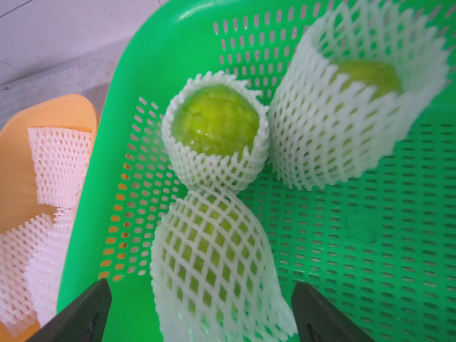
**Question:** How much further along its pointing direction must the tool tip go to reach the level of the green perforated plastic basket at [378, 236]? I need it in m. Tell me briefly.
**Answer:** Around 0.057 m forward.

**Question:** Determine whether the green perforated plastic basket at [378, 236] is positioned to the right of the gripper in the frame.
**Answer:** Yes

